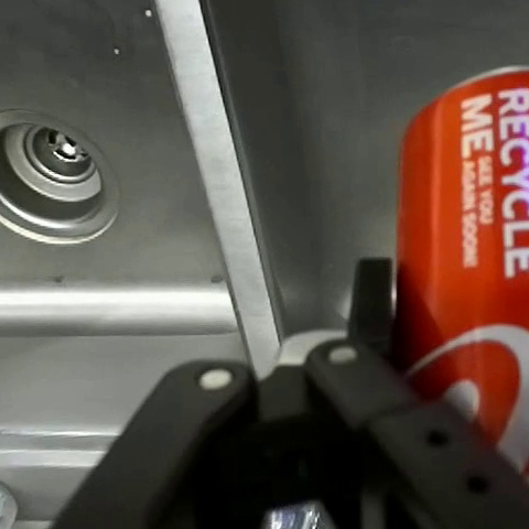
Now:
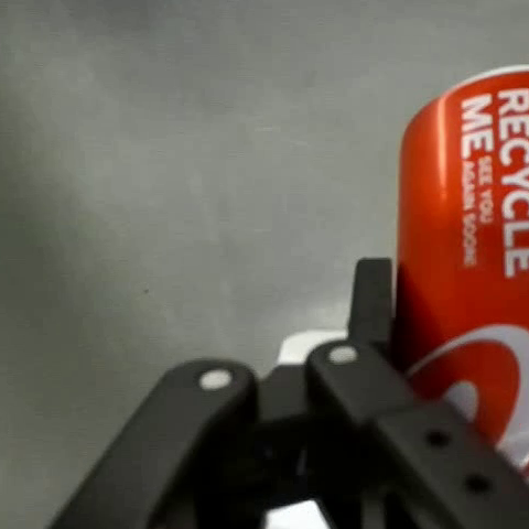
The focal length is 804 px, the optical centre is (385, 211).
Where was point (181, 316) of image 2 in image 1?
[337, 156]
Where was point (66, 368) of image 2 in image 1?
[292, 160]
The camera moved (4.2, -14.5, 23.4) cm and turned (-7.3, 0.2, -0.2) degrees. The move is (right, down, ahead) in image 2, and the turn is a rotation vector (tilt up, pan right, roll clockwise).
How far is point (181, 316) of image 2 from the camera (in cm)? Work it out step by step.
Match in image 1: (337, 156)
Lens distortion: small
With the camera's turn undone = (337, 156) rotated by (7.3, -0.2, 0.2) degrees = (334, 51)
Disparity in y = 51 - 316 = -265 px
Pixels from centre = 51 - 211 = -160 px
Depth = (focal length * move down - pixels from centre * move ahead) / disparity = (804 * (-14.5) - (-160) * 23.4) / (-265) = (-11658 - (-3744)) / (-265) = -7914 / (-265) = 29.9 cm
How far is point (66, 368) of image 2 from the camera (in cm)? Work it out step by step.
Match in image 1: (292, 160)
Lens distortion: small
With the camera's turn undone = (292, 160) rotated by (7.3, -0.2, 0.2) degrees = (288, 55)
Disparity in y = 55 - 368 = -313 px
Pixels from centre = 55 - 211 = -156 px
Depth = (focal length * move down - pixels from centre * move ahead) / disparity = (804 * (-14.5) - (-156) * 23.4) / (-313) = (-11658 - (-3650.4)) / (-313) = -8007.6 / (-313) = 25.6 cm
